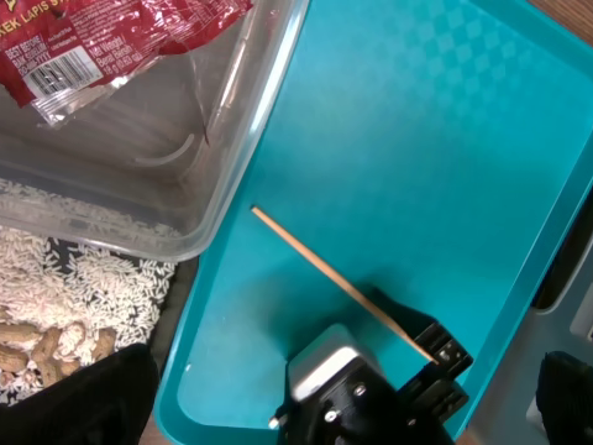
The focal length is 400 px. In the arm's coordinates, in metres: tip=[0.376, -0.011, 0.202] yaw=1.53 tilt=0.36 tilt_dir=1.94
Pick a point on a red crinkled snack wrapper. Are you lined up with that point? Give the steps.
Red crinkled snack wrapper: pixel (52, 45)
Going straight down, the gripper lands at: (251, 183)
Error right in the picture ≈ -0.095 m
Error up in the picture ≈ 0.083 m
Picture right, in the arm's axes = (cos(yaw), sin(yaw)) = (cos(1.53), sin(1.53)) = (0.041, 0.999)
Picture up, in the arm's axes = (-sin(yaw), cos(yaw)) = (-0.999, 0.041)
Move = error right × picture right + error up × picture up = -0.095 × (0.041, 0.999) + 0.083 × (-0.999, 0.041) = (-0.087, -0.092) m
Target = tip + move = (0.376, -0.011) + (-0.087, -0.092) = (0.289, -0.103) m
Distance to move = √((-0.087)² + (-0.092)²) = 0.127 m
Lined up (within 0.02 m)? 0.127 ≥ 0.02, so no
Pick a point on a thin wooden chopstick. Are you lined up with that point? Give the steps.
Thin wooden chopstick: pixel (304, 251)
Going straight down, the gripper lands at: (251, 183)
Error right in the picture ≈ 0.036 m
Error up in the picture ≈ -0.055 m
Picture right, in the arm's axes = (cos(yaw), sin(yaw)) = (cos(1.53), sin(1.53)) = (0.041, 0.999)
Picture up, in the arm's axes = (-sin(yaw), cos(yaw)) = (-0.999, 0.041)
Move = error right × picture right + error up × picture up = 0.036 × (0.041, 0.999) + (-0.055) × (-0.999, 0.041) = (0.056, 0.034) m
Target = tip + move = (0.376, -0.011) + (0.056, 0.034) = (0.432, 0.023) m
Distance to move = √(0.056² + 0.034²) = 0.066 m
Lined up (within 0.02 m)? 0.066 ≥ 0.02, so no
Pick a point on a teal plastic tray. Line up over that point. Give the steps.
Teal plastic tray: pixel (444, 122)
Going straight down, the gripper lands at: (251, 183)
Error right in the picture ≈ 0.149 m
Error up in the picture ≈ 0.040 m
Picture right, in the arm's axes = (cos(yaw), sin(yaw)) = (cos(1.53), sin(1.53)) = (0.041, 0.999)
Picture up, in the arm's axes = (-sin(yaw), cos(yaw)) = (-0.999, 0.041)
Move = error right × picture right + error up × picture up = 0.149 × (0.041, 0.999) + 0.040 × (-0.999, 0.041) = (-0.034, 0.150) m
Target = tip + move = (0.376, -0.011) + (-0.034, 0.150) = (0.342, 0.139) m
Distance to move = √((-0.034)² + 0.150²) = 0.154 m
Lined up before moving (within 0.02 m)? 0.154 ≥ 0.02, so no
